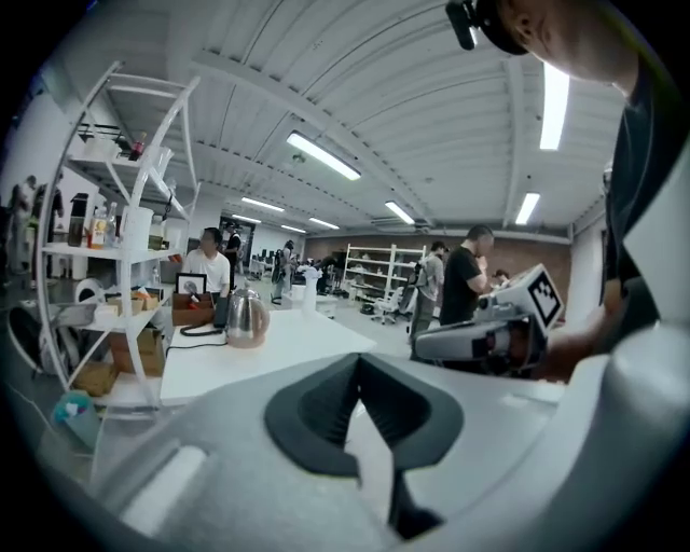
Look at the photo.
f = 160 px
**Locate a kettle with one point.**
[246, 319]

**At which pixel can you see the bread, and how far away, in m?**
Not in this picture

